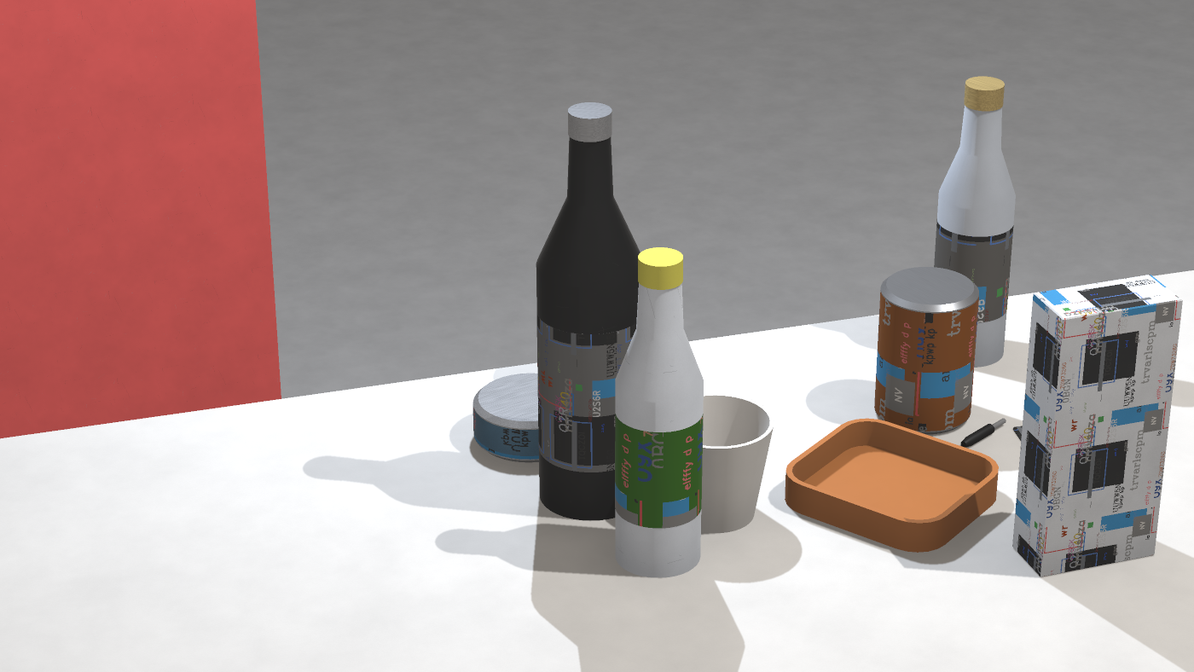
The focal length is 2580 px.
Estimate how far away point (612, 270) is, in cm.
177.4
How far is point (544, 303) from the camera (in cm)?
179.6
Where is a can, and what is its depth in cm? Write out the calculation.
Position in the image: (926, 349)
Opposite edges: (922, 432), (931, 267)
Apparent size = √((931 − 922)² + (432 − 267)²) = 165 px
Actual size ≈ 12.6 cm
Depth = focal length × actual size ÷ apparent size = 2580 × 12.6 ÷ 165 = 197.0 cm
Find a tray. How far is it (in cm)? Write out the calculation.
Position in the image: (891, 484)
Opposite edges: (800, 454), (980, 514)
Apparent size = √((980 − 800)² + (514 − 454)²) = 190 px
Actual size ≈ 13.9 cm
Depth = focal length × actual size ÷ apparent size = 2580 × 13.9 ÷ 190 = 188.7 cm
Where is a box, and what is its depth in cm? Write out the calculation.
Position in the image: (1095, 423)
Opposite edges: (1085, 568), (1109, 282)
Apparent size = √((1109 − 1085)² + (568 − 282)²) = 287 px
Actual size ≈ 20.6 cm
Depth = focal length × actual size ÷ apparent size = 2580 × 20.6 ÷ 287 = 185.2 cm
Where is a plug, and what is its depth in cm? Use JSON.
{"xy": [981, 433], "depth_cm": 195.4}
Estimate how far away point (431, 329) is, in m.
3.79
